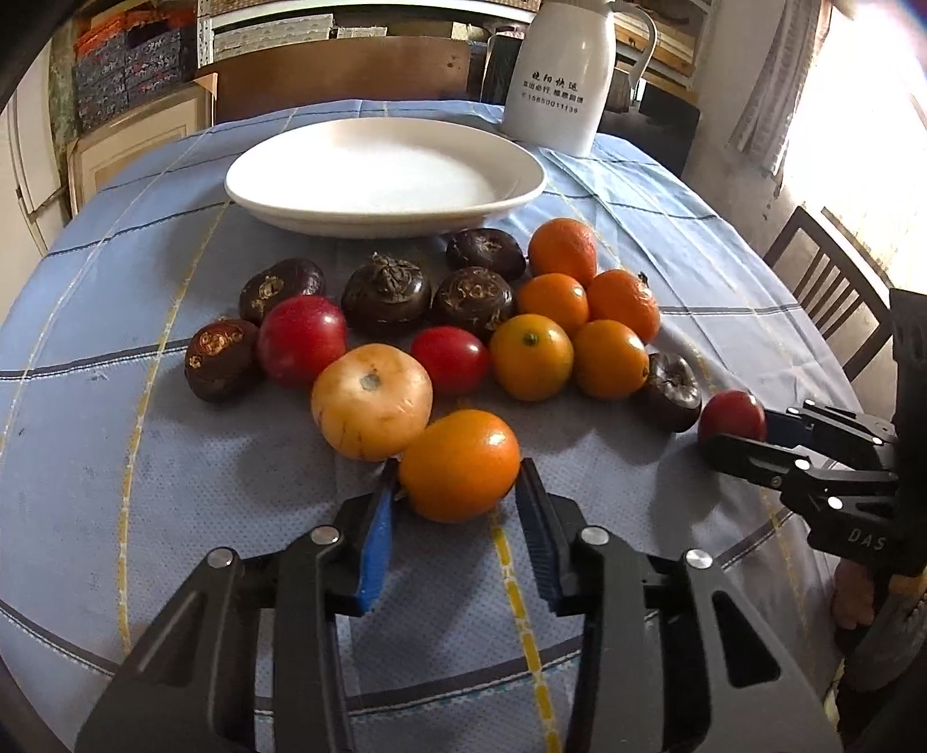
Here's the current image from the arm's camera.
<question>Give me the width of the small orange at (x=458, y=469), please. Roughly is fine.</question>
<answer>About 38 mm across.</answer>
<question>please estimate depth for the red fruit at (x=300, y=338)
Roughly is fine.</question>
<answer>About 122 mm.</answer>
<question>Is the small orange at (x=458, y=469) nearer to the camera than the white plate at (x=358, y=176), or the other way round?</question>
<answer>Should be the small orange.</answer>
